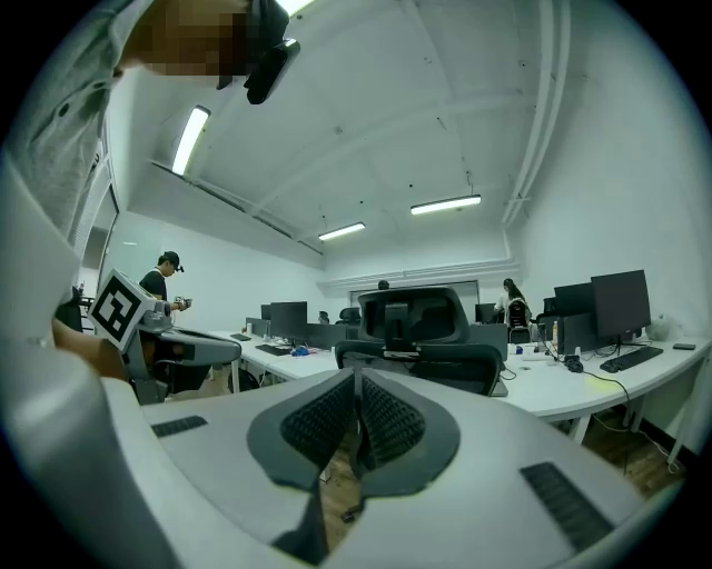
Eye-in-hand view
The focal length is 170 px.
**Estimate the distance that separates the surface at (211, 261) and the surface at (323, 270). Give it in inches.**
Around 128.9 in

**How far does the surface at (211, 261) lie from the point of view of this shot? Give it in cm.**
Around 271.9 cm

